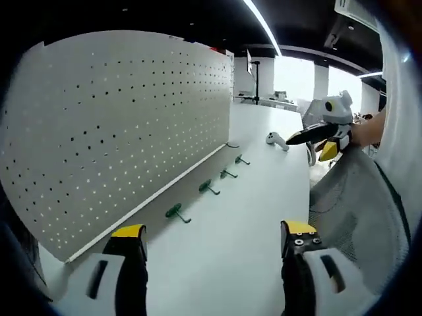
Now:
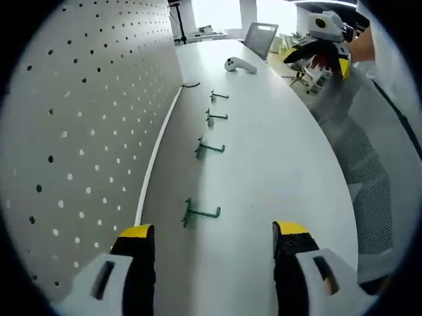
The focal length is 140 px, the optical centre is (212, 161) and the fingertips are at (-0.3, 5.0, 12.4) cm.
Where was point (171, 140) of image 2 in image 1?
[185, 181]
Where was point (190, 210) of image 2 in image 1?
[176, 212]
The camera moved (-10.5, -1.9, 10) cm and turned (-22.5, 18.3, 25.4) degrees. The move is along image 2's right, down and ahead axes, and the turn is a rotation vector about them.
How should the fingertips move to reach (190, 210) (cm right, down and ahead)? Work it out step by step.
In image 1: (176, 212)
Lens distortion: small
Without the rotation = (176, 212) rotated by (22.5, -18.3, -25.4) degrees = (144, 179)
Disparity in x = 144 - 190 = -46 px
Pixels from centre = 144 - 212 = -68 px
Depth = (focal length * move right - pixels from centre * move ahead) / disparity = (140 * (-10.5) - (-68) * 10) / (-46) = (-1470 - (-680)) / (-46) = -790 / (-46) = 17.2 cm
Right of the camera ≈ -2.9 cm
Down from the camera ≈ 6.4 cm
From the fingertips = (right, down, depth) - fingertips = (-2.9, 6.4, 17.2) - (-0.3, 5.0, 12.4) = (-2.6, 1.4, 4.8) cm
Is that point where the fingertips would close? no
